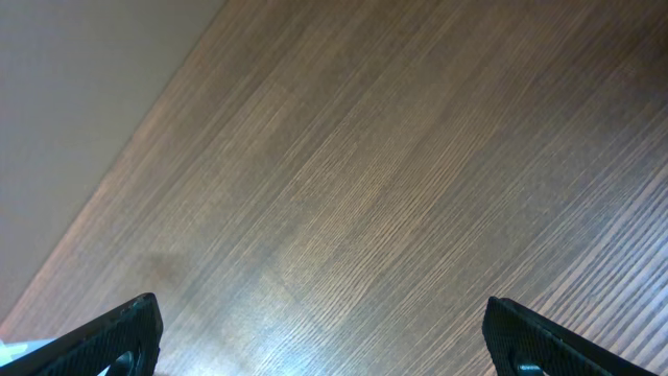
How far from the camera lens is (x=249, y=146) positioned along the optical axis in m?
0.410

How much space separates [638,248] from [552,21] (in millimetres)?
218

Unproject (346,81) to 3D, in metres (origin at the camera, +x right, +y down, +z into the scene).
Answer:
(0.017, -0.119, 0.384)

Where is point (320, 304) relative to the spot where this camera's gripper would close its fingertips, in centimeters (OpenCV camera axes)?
(-1.0, 8.6, 25.2)

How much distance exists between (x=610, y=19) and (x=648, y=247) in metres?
0.205

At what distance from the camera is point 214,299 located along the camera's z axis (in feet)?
1.277

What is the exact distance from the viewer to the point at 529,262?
293 millimetres

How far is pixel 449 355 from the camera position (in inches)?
11.83

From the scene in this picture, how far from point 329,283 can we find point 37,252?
44.4 cm

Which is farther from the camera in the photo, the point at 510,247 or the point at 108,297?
the point at 108,297

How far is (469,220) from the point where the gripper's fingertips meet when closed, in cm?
25.5

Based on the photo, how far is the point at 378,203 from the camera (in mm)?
346

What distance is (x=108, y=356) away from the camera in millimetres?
72

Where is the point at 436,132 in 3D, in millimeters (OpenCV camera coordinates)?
(106, -55, 340)

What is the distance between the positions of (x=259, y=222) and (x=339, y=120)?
147 millimetres

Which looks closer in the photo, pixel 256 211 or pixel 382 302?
pixel 382 302

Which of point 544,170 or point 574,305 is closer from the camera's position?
point 574,305

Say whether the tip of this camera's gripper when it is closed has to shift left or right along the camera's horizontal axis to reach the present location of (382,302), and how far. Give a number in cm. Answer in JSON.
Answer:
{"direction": "right", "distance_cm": 5.0}

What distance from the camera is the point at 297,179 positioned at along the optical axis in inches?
15.04

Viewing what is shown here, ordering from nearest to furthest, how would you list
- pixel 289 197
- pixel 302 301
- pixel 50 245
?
pixel 302 301 → pixel 289 197 → pixel 50 245

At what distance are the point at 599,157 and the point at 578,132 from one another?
1.07 inches

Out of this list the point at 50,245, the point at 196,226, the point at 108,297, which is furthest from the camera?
the point at 50,245

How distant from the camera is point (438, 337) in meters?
0.306

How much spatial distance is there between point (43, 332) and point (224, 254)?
314 mm

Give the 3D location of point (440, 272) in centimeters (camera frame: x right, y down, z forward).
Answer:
(10.3, 8.0, 31.5)

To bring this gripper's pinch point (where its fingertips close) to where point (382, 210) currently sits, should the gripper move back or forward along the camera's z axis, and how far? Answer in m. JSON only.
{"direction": "forward", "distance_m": 0.249}

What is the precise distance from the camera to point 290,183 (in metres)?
0.384
